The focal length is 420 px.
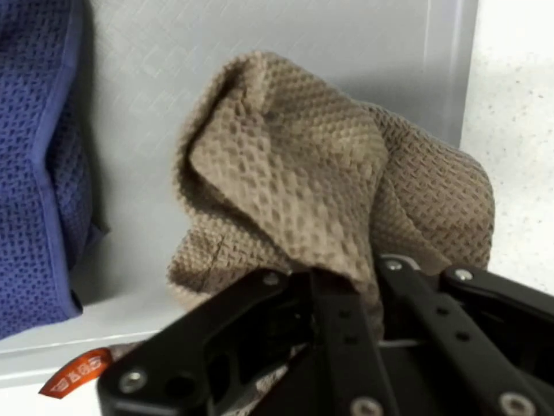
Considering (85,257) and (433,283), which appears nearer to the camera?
(433,283)

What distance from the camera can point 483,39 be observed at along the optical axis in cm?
25.5

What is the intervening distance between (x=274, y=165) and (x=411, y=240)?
6.8 centimetres

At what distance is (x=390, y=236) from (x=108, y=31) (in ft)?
0.588

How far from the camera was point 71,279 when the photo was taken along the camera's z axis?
277 mm

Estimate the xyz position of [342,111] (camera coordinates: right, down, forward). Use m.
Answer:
(0.022, -0.033, 0.143)

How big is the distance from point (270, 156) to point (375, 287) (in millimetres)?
49

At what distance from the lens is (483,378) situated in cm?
7.7

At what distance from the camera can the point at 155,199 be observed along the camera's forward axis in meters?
0.263

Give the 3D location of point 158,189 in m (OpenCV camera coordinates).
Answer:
(-0.074, -0.012, 0.261)

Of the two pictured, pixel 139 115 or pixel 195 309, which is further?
pixel 139 115

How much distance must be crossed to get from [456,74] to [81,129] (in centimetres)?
21.7

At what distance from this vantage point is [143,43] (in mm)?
225

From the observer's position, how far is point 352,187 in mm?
136

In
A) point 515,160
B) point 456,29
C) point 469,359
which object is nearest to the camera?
point 469,359

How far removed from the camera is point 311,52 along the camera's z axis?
24.2 centimetres

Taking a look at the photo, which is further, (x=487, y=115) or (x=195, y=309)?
(x=487, y=115)

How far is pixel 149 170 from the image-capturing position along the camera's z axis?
25.5 cm

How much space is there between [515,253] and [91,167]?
306 mm

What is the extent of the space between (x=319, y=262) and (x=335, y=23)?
167 mm

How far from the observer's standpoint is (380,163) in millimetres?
146

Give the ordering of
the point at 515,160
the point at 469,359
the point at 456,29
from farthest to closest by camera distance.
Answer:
the point at 515,160, the point at 456,29, the point at 469,359

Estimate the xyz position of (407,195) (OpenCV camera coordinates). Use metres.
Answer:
(0.051, -0.005, 0.168)
